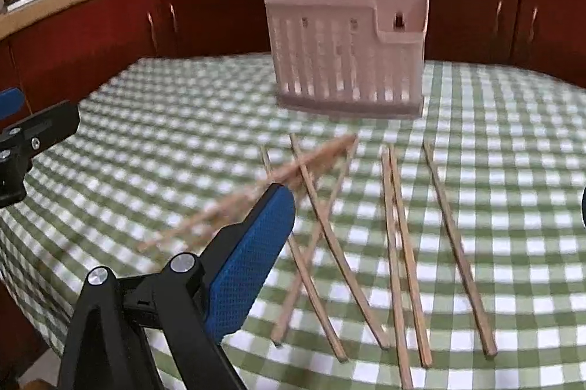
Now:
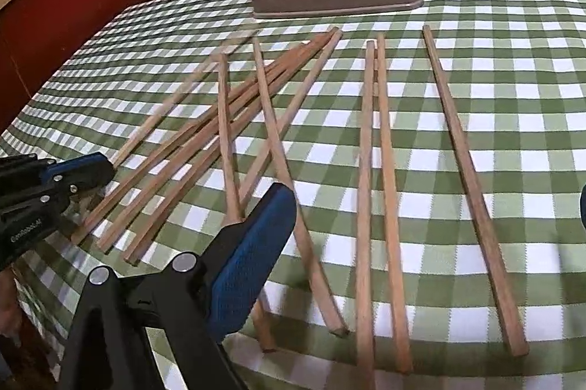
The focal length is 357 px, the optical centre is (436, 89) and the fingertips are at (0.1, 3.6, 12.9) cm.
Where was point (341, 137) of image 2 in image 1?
[371, 224]
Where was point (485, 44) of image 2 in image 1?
[470, 161]
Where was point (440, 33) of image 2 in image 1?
[436, 147]
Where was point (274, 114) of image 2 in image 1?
[321, 203]
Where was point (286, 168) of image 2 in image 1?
[338, 244]
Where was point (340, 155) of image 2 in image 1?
[372, 237]
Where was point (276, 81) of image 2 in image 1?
[314, 173]
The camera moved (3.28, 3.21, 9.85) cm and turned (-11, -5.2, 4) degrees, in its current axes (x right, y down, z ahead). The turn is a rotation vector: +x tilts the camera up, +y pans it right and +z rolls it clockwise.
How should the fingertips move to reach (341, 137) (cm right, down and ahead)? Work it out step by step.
Match in image 1: (371, 224)
Lens distortion: small
Without the rotation = (371, 224) rotated by (11, 5.2, -4) degrees = (413, 152)
Shift in x = 413 − 341 = 72 px
Pixels from centre = 413 − 436 = -23 px
Depth = (focal length × move right − pixels from centre × move ahead) / shift = (357 × 3.28 − (-23) × 9.85) / 72 = (1170.96 − (-226.55)) / 72 = 1397.51 / 72 = 19.4 cm
Right of the camera ≈ -5.4 cm
Down from the camera ≈ 2.7 cm
From the fingertips = (right, down, depth) − fingertips = (-5.4, 2.7, 19.4) − (0.1, 3.6, 12.9) = (-5.5, -0.9, 6.5) cm
If I closed now, would that point be between the fingertips? no
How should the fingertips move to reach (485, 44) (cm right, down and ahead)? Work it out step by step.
Match in image 1: (470, 161)
Lens distortion: small
Without the rotation = (470, 161) rotated by (11, 5.2, -4) degrees = (505, 88)
Shift in y = 88 − 44 = 44 px
Pixels from centre = 88 − 89 = -1 px
Depth = (focal length × move down − pixels from centre × move ahead) / shift = (357 × 3.21 − (-1) × 9.85) / 44 = (1145.97 − (-9.85)) / 44 = 1155.82 / 44 = 26.3 cm
Right of the camera = (x − centre x) × depth / focal length = (485 − 436) × 26.3 / 357 = 3.6 cm
Down from the camera = (y − centre y) × depth / focal length = (44 − 89) × 26.3 / 357 = -3.3 cm
From the fingertips = (right, down, depth) − fingertips = (3.6, -3.3, 26.3) − (0.1, 3.6, 12.9) = (3.5, -6.9, 13.4) cm
If I closed now, would that point be between the fingertips? no
